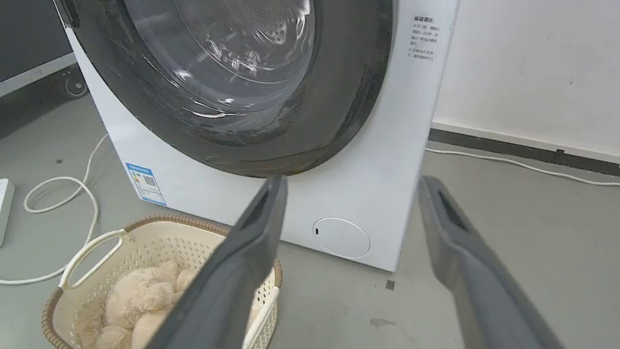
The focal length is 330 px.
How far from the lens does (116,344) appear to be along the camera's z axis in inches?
19.40

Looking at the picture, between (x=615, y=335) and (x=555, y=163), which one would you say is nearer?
(x=615, y=335)

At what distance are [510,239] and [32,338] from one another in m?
0.948

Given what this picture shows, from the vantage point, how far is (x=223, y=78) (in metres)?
0.552

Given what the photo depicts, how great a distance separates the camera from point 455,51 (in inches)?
32.52

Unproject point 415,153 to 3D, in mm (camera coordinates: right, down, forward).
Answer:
(146, -29, 445)

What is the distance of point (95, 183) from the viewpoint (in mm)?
910

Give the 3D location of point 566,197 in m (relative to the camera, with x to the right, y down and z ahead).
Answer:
(0.677, 0.061, 0.799)

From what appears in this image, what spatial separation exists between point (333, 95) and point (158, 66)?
30.8cm

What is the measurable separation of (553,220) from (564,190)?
0.451 ft

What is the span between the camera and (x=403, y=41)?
1.187 feet

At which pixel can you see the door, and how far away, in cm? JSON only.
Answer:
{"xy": [352, 62], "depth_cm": 36.1}

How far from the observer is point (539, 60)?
757 millimetres

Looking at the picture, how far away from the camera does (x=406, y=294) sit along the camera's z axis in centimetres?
62.7

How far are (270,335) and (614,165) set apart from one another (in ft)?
3.267

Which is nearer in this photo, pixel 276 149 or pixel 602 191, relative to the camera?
pixel 276 149

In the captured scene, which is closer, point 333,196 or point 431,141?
point 333,196

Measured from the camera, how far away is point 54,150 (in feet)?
3.418
